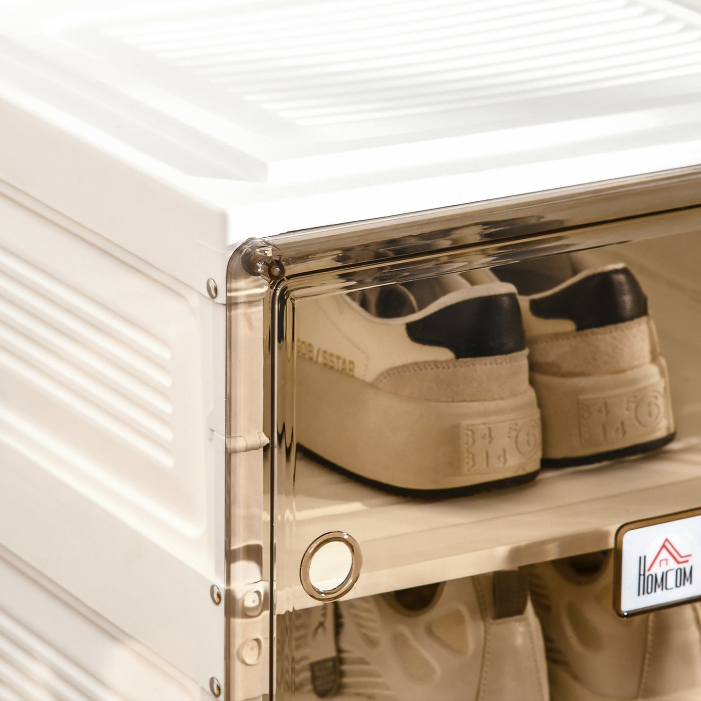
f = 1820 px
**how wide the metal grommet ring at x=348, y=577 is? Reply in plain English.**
The breadth of the metal grommet ring at x=348, y=577 is about 2.9cm.

